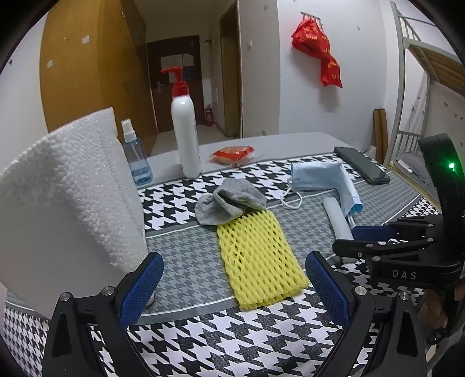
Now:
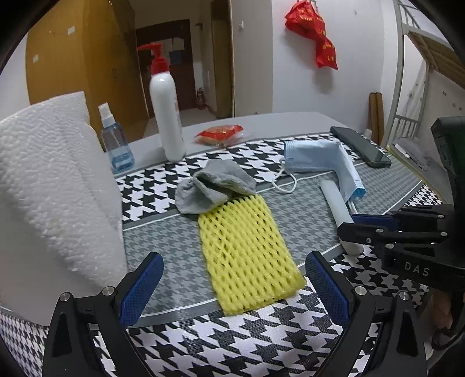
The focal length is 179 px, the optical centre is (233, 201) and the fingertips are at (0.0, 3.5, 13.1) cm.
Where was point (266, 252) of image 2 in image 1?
[276, 258]
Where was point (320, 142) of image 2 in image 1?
[324, 163]
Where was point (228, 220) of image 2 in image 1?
[243, 231]
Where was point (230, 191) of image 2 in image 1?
[245, 207]
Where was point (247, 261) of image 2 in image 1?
[260, 265]
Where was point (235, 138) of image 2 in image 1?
[247, 158]
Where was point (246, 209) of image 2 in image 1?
[258, 222]
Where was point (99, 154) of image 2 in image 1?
[126, 167]
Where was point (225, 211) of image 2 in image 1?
[240, 223]
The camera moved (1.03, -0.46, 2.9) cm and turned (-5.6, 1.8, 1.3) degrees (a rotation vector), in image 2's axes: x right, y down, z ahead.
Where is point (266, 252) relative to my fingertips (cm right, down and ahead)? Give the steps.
Match in image 1: (276, 258)
Lens distortion: small
Corrected for the turn = (276, 258) rotated by (5.6, -1.8, -1.3) degrees = (270, 238)
Shift in y = 238 − 252 = -14 px
Pixels from centre = 238 − 201 = 37 px
Depth = (focal length × move down − pixels from centre × move ahead) / shift = (179 × (-0.46) − 37 × 2.9) / (-14) = (-82.34 − 107.3) / (-14) = -189.64 / (-14) = 13.5 cm
Right of the camera ≈ 2.6 cm
Down from the camera ≈ 4.0 cm
Offset = (right, down, depth) − fingertips = (2.6, 4.0, 13.5) − (0.0, 3.5, 13.1) = (2.6, 0.5, 0.4) cm
If I closed now, would that point be between the fingertips? maybe
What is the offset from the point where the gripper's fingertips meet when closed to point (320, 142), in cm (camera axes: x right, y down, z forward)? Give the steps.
Match in image 1: (324, 163)
Lens distortion: too large to triangulate
Estimated depth ≈ 21.7 cm
Right of the camera ≈ 12.0 cm
Down from the camera ≈ -8.2 cm
Offset = (right, down, depth) − fingertips = (12.0, -8.2, 21.7) − (0.0, 3.5, 13.1) = (12.0, -11.7, 8.6) cm
If I closed now, would that point be between the fingertips? no
